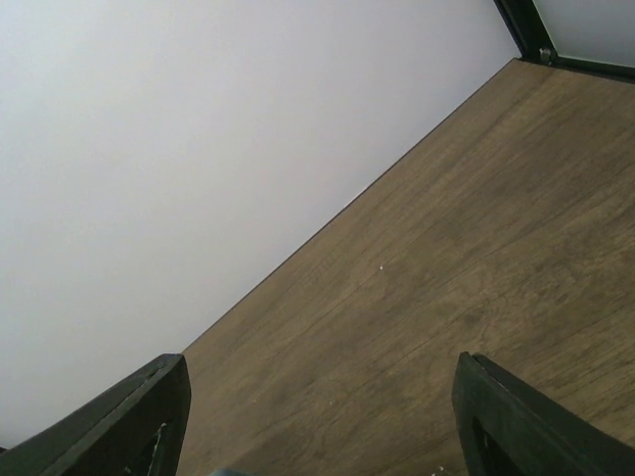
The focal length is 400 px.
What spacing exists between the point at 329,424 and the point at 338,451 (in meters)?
0.030

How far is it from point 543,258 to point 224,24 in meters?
0.443

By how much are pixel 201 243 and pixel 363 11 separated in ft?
1.331

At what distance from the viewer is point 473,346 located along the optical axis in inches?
12.77

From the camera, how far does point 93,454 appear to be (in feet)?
0.186

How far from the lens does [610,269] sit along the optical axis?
286mm

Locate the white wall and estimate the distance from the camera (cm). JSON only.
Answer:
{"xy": [194, 144], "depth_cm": 55.5}

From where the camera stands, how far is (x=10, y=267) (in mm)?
600

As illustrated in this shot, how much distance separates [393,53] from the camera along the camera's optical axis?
0.537 m

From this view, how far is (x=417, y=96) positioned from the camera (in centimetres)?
57.3

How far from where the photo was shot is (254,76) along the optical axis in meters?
0.523

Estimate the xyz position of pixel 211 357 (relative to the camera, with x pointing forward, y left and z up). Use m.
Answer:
(0.622, 0.166, -0.186)

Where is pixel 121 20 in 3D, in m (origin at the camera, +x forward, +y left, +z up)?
(0.467, 0.234, 0.259)

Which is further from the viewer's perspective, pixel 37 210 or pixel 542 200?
pixel 37 210

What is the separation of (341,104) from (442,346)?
363 millimetres

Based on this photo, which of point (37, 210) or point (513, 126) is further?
point (37, 210)

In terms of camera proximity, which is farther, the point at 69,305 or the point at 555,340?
the point at 69,305

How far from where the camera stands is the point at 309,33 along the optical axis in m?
0.508
